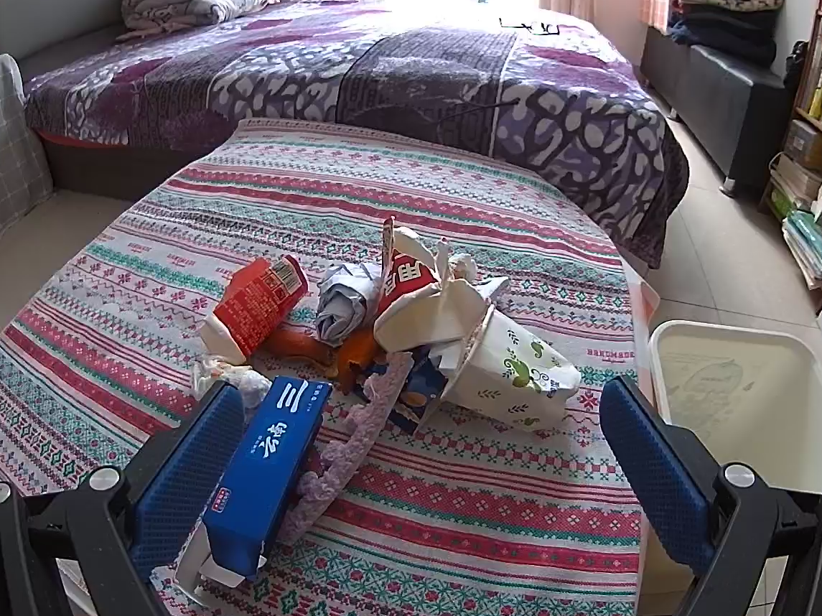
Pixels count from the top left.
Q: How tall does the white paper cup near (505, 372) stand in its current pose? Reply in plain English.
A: Its top is 0.054 metres up.
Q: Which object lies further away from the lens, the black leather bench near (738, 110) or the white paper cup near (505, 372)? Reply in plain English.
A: The black leather bench, I'd say.
